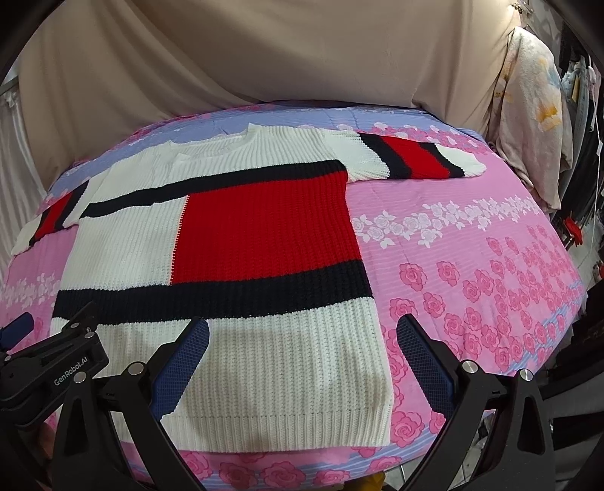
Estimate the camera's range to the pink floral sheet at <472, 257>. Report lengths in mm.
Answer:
273 mm.
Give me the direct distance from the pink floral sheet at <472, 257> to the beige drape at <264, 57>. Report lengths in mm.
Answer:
622 mm.
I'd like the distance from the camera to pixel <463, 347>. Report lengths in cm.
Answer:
20.1 cm.
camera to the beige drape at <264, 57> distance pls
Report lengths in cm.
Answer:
42.4 cm.
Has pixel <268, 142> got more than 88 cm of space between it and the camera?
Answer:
No.
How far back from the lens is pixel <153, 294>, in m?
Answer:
0.221 m.
